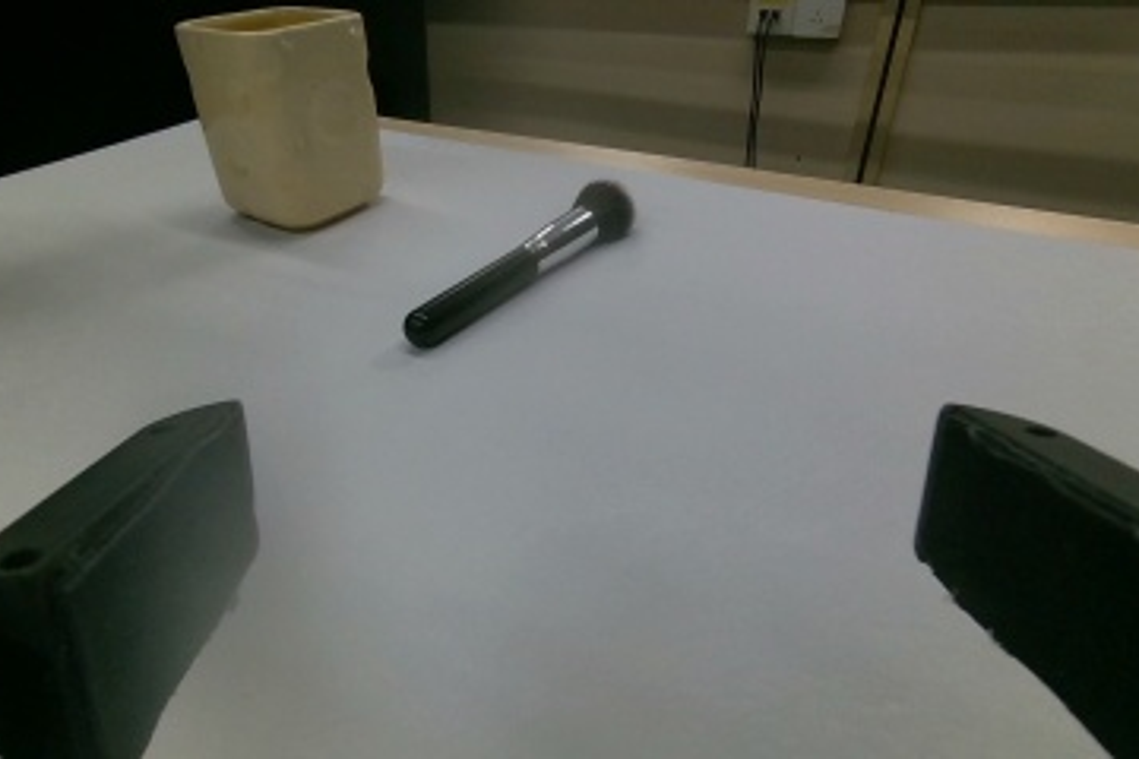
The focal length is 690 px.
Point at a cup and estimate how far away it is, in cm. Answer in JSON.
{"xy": [273, 58], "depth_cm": 34.7}
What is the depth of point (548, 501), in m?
0.219
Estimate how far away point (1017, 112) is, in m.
1.230
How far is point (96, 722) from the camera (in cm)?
5.8
